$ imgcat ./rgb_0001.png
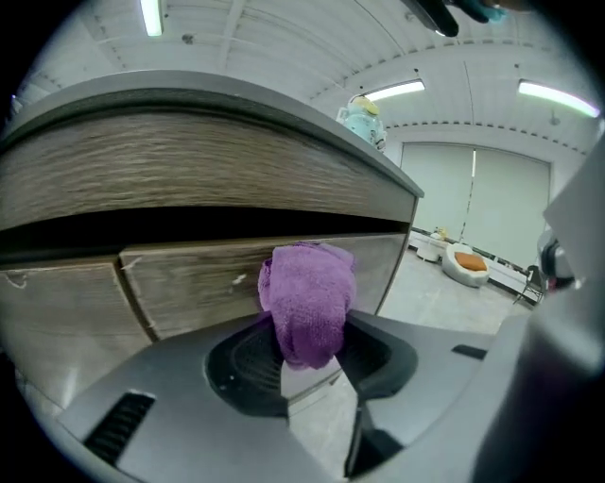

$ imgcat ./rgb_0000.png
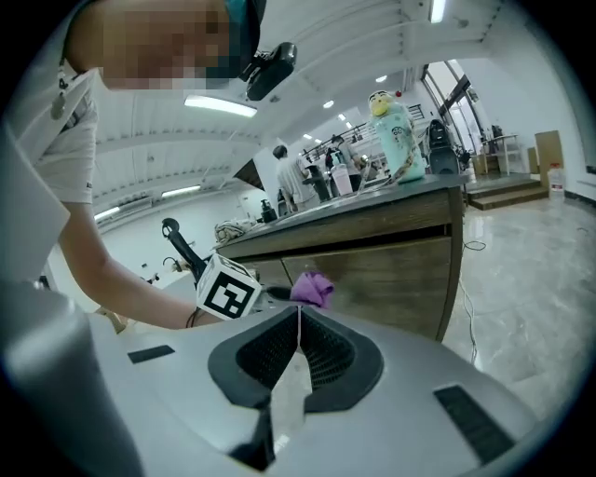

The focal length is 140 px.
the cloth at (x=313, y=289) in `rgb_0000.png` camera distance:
24cm.
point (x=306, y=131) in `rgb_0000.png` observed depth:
326cm.
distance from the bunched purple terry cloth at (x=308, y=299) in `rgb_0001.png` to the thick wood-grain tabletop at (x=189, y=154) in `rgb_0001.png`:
9cm.
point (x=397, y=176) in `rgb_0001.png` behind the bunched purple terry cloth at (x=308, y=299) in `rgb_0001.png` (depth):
8cm.
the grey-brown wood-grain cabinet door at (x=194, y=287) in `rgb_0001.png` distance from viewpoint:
8cm.
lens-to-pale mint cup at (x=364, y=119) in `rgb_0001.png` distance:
23cm.
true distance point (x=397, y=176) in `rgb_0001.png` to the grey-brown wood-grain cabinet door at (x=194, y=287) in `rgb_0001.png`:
23cm.
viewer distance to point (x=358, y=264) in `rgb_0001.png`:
17cm.
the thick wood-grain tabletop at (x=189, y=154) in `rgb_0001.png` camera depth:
5cm.
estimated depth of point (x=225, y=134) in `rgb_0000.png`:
251cm.
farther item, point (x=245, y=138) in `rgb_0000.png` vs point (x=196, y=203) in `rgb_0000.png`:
Point (x=196, y=203) in `rgb_0000.png`.
